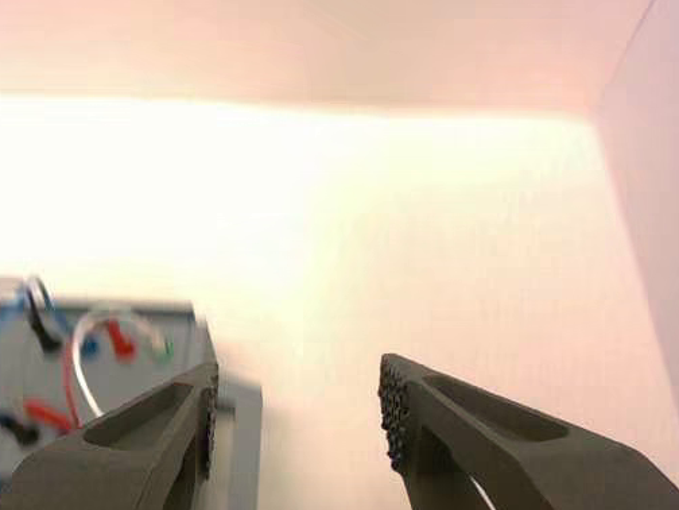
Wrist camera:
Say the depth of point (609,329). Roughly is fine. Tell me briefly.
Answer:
The distance between the lens and point (609,329) is 18 inches.
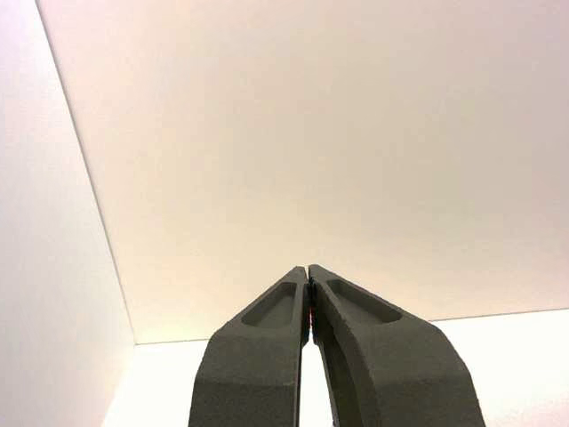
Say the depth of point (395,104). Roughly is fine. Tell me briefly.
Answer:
The distance between the lens and point (395,104) is 21 inches.
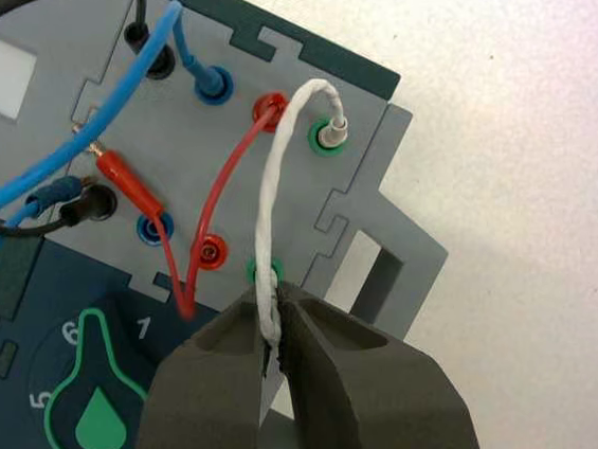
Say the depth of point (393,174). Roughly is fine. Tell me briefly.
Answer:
The distance between the lens and point (393,174) is 10 inches.
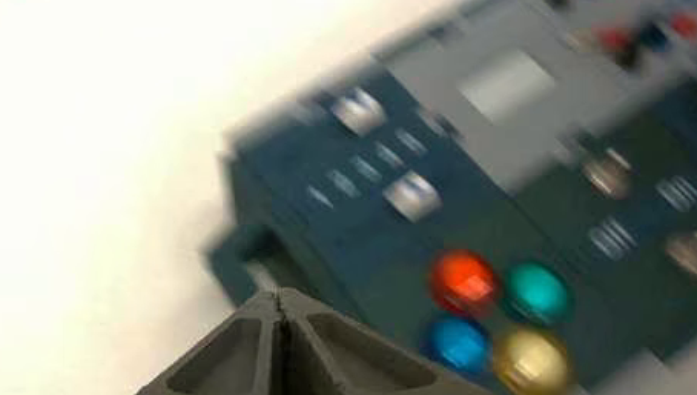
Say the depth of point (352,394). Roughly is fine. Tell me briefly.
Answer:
The distance between the lens and point (352,394) is 4 inches.
